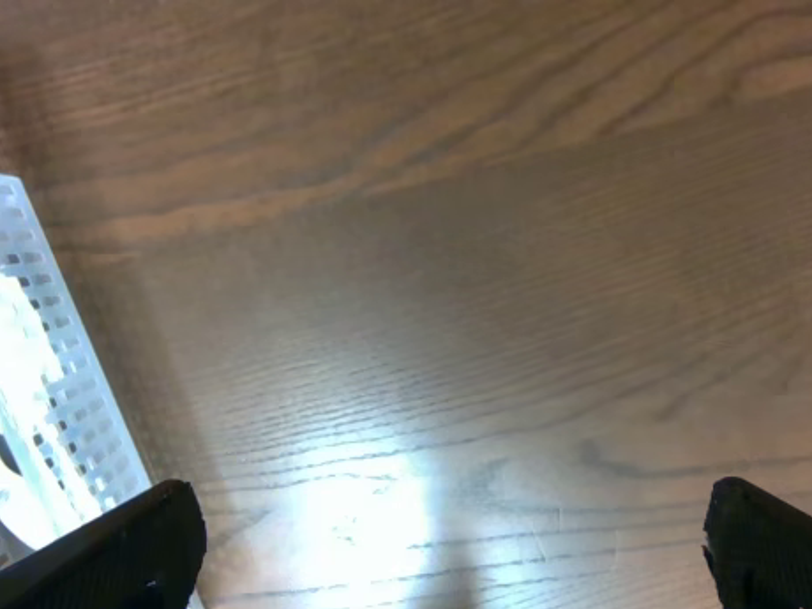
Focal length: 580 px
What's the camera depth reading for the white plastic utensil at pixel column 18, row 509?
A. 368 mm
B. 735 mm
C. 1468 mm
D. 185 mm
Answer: A
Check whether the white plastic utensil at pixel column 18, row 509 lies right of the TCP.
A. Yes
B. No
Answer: B
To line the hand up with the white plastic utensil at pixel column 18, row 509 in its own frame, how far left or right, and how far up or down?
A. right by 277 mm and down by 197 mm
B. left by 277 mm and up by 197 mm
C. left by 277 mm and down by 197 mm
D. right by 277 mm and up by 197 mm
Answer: C
